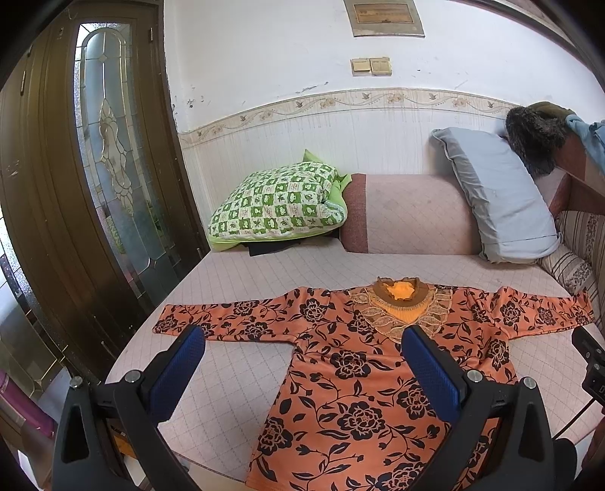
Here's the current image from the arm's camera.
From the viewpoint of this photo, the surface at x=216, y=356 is 46.1 cm away.
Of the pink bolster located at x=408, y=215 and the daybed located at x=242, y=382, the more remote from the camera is the pink bolster.
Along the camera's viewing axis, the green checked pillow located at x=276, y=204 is 71.3 cm out.
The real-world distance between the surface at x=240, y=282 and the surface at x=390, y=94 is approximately 95.6 cm.
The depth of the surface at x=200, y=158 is 114.9 cm.
